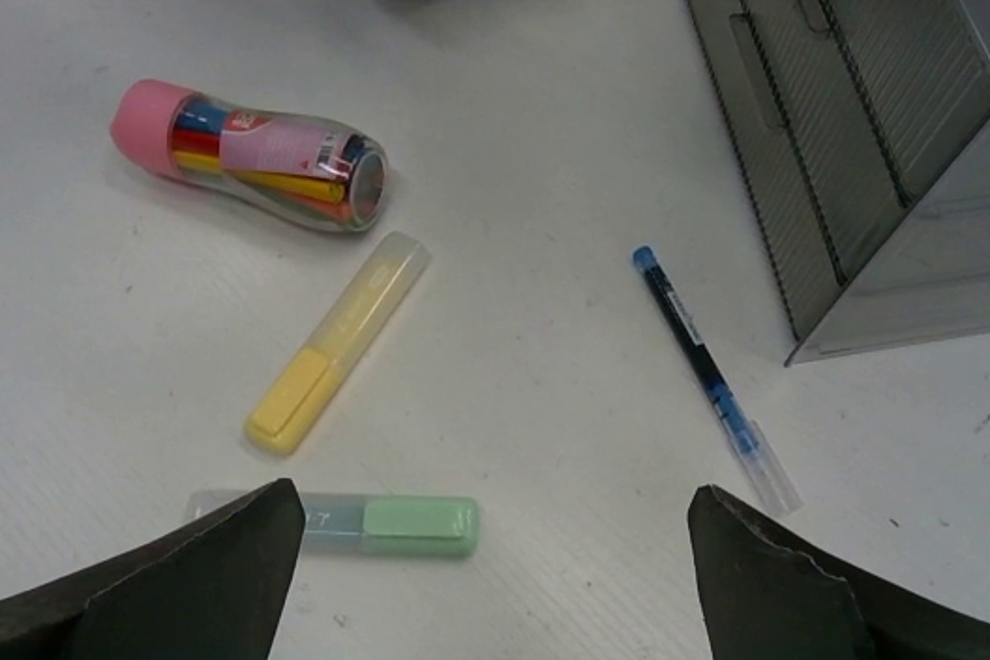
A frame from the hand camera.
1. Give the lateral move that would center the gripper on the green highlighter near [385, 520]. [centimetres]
5.0 cm left
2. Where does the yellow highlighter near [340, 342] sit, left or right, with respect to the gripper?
Left
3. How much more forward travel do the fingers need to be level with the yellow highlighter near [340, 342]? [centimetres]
Approximately 15.0 cm
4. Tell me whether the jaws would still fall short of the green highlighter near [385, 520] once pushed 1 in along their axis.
Yes
